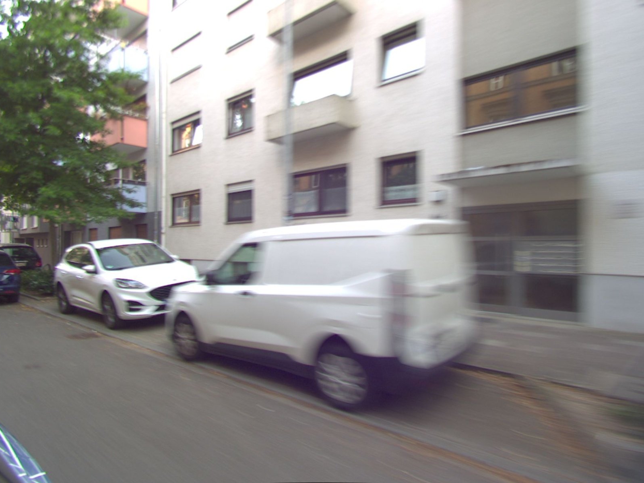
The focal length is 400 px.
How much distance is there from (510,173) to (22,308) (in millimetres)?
11317

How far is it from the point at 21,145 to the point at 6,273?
12.7 ft

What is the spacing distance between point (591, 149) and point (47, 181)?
14920mm

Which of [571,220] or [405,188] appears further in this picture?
[405,188]

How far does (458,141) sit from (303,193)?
4.62 m

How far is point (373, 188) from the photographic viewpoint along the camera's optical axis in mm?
9320

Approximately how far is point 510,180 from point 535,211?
69 centimetres

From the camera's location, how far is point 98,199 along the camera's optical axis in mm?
13451

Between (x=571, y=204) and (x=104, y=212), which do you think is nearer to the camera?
(x=571, y=204)

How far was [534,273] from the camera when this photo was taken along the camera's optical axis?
7.09 metres

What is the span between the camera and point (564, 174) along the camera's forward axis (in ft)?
22.4

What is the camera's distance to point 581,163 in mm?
6404

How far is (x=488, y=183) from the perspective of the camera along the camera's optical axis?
7634mm

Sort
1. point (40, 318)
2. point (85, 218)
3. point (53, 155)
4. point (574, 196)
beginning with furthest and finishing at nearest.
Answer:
point (85, 218) → point (53, 155) → point (40, 318) → point (574, 196)

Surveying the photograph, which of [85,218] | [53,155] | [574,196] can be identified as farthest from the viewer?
[85,218]

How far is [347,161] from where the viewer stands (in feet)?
32.5

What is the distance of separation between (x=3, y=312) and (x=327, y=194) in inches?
319

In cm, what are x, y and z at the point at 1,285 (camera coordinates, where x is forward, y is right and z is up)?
(1063, -846, -113)

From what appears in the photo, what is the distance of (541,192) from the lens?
23.2 feet

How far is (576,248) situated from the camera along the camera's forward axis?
6569mm

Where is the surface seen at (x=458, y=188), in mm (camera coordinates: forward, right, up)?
(7995, 2724, 1027)

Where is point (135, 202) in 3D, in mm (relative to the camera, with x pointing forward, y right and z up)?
(14680, -6813, 1384)

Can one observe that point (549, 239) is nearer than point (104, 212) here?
Yes
